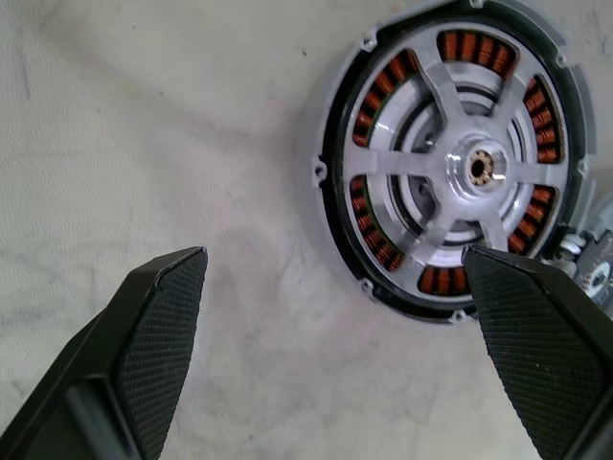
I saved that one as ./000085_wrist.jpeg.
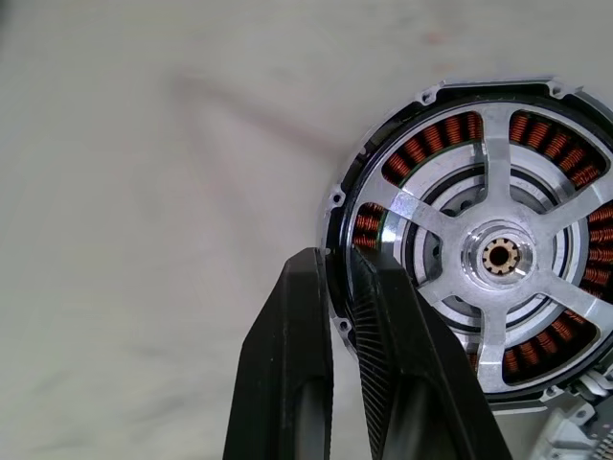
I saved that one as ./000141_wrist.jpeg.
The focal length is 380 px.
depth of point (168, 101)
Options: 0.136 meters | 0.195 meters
0.136 meters
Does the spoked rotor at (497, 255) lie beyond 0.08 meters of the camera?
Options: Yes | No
Yes
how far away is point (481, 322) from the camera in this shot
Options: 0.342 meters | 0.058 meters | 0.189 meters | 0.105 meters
0.105 meters
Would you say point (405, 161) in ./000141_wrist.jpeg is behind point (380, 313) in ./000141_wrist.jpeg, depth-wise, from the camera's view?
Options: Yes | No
Yes
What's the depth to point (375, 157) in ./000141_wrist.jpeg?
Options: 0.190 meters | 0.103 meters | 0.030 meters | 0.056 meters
0.103 meters
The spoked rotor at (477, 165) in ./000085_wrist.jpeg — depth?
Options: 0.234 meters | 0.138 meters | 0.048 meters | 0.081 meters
0.138 meters
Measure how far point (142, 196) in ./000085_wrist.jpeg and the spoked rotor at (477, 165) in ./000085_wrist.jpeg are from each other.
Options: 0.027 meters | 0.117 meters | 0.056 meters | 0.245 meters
0.117 meters
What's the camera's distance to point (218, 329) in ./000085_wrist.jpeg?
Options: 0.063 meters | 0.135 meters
0.135 meters
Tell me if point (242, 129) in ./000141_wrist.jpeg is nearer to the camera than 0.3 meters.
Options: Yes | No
Yes
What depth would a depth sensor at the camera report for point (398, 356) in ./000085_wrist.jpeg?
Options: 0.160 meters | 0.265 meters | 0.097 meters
0.160 meters
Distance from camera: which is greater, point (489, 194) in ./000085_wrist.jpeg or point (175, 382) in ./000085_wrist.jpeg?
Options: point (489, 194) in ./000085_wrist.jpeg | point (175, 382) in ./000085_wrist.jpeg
point (489, 194) in ./000085_wrist.jpeg
